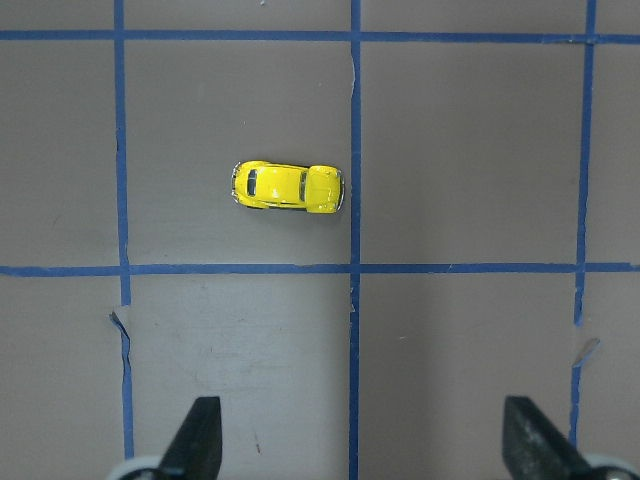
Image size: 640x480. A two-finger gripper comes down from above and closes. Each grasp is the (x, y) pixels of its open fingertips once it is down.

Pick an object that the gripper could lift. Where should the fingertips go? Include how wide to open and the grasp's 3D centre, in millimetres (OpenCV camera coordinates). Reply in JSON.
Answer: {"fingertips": [[286, 217], [289, 157]], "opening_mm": 62, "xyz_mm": [-38, -54, 478]}

